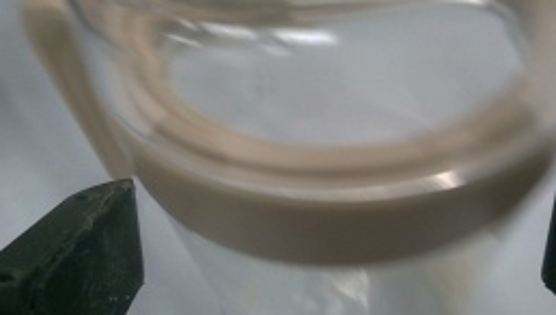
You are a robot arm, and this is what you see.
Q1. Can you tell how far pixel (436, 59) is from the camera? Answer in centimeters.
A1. approx. 19.7 centimeters

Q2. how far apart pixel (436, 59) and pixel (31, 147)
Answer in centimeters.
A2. approx. 17.0 centimeters

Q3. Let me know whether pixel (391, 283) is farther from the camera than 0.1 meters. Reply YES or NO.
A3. YES

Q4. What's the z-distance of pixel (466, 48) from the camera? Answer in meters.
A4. approx. 0.199 meters

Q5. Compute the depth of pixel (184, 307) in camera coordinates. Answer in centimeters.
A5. approx. 14.2 centimeters

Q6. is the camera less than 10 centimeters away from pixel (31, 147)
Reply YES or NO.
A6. NO

